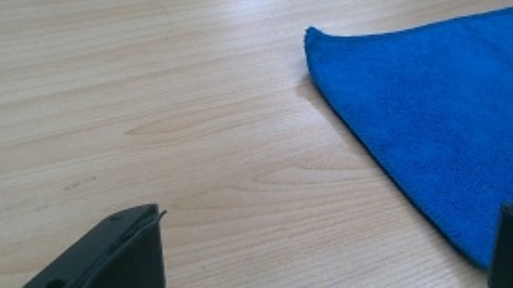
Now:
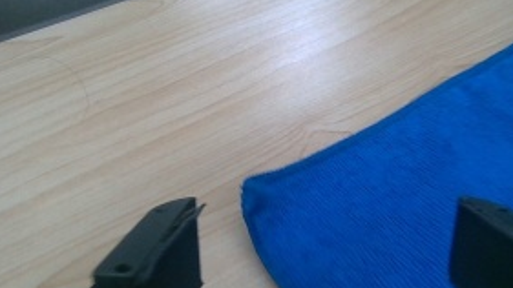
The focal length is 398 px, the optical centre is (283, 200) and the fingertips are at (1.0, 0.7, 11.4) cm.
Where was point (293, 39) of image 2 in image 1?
[339, 10]
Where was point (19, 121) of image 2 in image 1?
[115, 30]
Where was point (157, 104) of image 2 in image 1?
[227, 36]
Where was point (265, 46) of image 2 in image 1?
[317, 12]
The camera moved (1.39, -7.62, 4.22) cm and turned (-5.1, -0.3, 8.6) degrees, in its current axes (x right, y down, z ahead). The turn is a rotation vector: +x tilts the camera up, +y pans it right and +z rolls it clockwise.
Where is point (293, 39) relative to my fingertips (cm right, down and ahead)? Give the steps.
Match in image 1: (339, 10)
Lens distortion: small
With the camera's turn undone = (339, 10) rotated by (5.1, 0.3, -8.6) degrees = (311, -42)
Shift in y = -42 - 39 = -81 px
Pixels from centre = -42 - 200 = -242 px
Depth = (focal length · move down - pixels from centre · move ahead) / shift = (398 · (-7.62) - (-242) · 4.22) / (-81) = (-3032.76 - (-1021.24)) / (-81) = -2011.52 / (-81) = 24.8 cm
Right of the camera = (x - centre x) · depth / focal length = (293 - 283) · 24.8 / 398 = 0.6 cm
Down from the camera = (y - centre y) · depth / focal length = (39 - 200) · 24.8 / 398 = -10.0 cm
From the fingertips = (right, down, depth) - fingertips = (0.6, -10.0, 24.8) - (1.0, 0.7, 11.4) = (-0.4, -10.7, 13.4) cm
If I closed now, would that point be between the fingertips? no
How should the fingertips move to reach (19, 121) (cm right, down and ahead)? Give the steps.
Match in image 1: (115, 30)
Lens distortion: small
With the camera's turn undone = (115, 30) rotated by (5.1, 0.3, -8.6) degrees = (84, 15)
Shift in y = 15 - 121 = -106 px
Pixels from centre = 15 - 200 = -185 px
Depth = (focal length · move down - pixels from centre · move ahead) / shift = (398 · (-7.62) - (-185) · 4.22) / (-106) = (-3032.76 - (-780.7)) / (-106) = -2252.06 / (-106) = 21.2 cm
Right of the camera ≈ -14.3 cm
Down from the camera ≈ -4.3 cm
From the fingertips = (right, down, depth) - fingertips = (-14.3, -4.3, 21.2) - (1.0, 0.7, 11.4) = (-15.3, -5.0, 9.8) cm
If I closed now, would that point be between the fingertips? no
